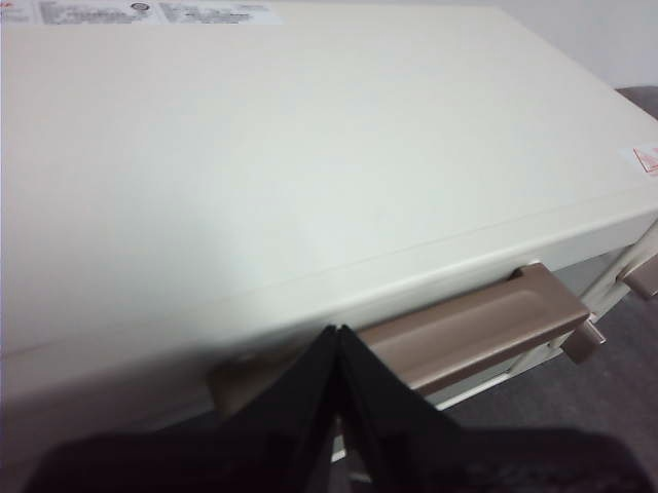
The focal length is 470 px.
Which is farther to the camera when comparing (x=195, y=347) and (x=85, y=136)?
(x=85, y=136)

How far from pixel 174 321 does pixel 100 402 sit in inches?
1.01

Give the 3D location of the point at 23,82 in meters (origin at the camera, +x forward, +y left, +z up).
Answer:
(0.176, 0.118, 0.062)

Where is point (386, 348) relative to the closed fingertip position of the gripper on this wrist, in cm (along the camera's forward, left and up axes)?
(2.3, -1.4, -0.2)

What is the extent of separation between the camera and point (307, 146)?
0.184 metres

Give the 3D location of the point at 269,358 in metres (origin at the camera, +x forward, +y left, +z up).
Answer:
(0.135, 0.019, -0.032)

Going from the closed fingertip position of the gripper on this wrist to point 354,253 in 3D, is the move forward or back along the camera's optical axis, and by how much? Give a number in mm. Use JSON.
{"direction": "forward", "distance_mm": 28}

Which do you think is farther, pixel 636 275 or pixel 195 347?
pixel 636 275

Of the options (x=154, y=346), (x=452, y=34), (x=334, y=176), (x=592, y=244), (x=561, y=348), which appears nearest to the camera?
(x=154, y=346)

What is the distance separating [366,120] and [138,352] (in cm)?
13.7

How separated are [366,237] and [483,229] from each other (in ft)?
0.153

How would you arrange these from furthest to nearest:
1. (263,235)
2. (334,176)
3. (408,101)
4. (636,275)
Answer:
(636,275), (408,101), (334,176), (263,235)

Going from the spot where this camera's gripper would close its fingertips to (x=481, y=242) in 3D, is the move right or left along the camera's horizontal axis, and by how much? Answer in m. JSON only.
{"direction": "right", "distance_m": 0.051}

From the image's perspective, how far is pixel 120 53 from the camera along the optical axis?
20.2 cm

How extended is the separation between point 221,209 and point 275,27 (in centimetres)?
14.3

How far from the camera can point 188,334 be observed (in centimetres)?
12.1

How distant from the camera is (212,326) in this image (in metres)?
0.124

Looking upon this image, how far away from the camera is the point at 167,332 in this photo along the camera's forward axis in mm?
120

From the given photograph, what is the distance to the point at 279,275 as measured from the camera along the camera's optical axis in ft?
0.457

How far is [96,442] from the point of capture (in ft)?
0.186

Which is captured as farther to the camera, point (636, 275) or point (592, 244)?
point (636, 275)

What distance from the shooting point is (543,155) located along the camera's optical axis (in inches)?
8.48

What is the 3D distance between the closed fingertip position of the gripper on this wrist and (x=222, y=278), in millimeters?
41

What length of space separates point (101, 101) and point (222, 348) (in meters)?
0.114

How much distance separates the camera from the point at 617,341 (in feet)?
1.400

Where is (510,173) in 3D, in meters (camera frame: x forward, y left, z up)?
(0.201, -0.074, 0.032)

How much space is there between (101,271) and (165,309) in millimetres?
22
